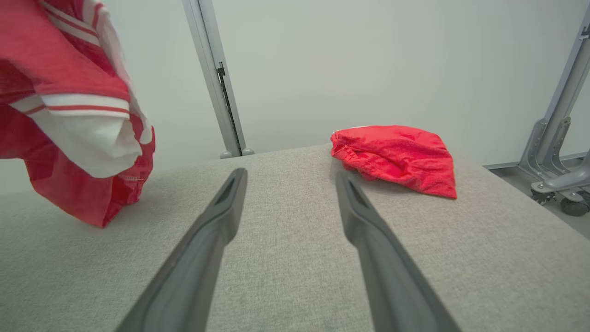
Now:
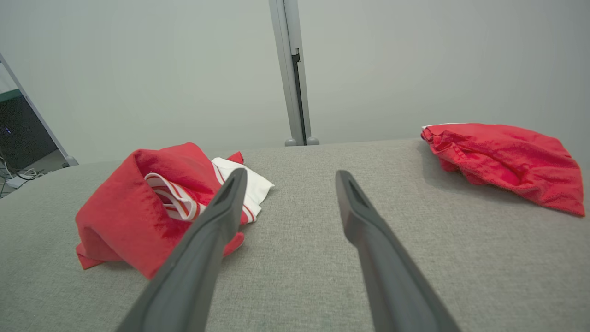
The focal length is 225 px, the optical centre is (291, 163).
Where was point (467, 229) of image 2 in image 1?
hidden
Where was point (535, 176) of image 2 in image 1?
[413, 168]
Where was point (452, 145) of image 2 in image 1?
[345, 146]
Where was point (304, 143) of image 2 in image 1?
[240, 154]
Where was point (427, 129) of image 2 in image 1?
[335, 133]
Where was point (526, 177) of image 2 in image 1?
[406, 169]
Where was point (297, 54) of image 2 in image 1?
[221, 68]
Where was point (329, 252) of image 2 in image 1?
[229, 262]
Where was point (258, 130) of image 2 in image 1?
[190, 145]
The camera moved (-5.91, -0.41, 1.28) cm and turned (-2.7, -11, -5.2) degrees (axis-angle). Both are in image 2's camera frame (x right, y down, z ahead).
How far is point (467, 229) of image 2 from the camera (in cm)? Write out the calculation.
In image 1: hidden, so can't triangulate
Depth ≈ 20.9 cm
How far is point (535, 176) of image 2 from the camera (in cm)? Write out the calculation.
In image 1: (413, 168)
Lens distortion: too large to triangulate
Depth ≈ 21.5 cm
